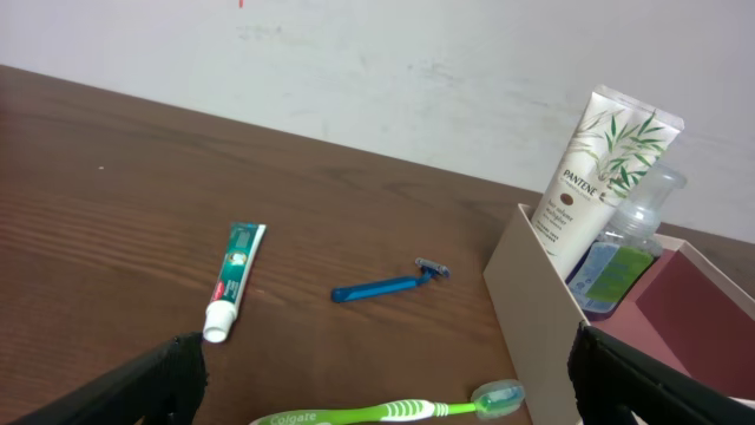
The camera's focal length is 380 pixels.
Going by the picture, should the toothpaste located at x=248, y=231 be shifted right or left to make it less off-centre?
Answer: right
The toothpaste sits toward which compass direction, east or west, if this photo was taken with the camera level and looking north?
Answer: west
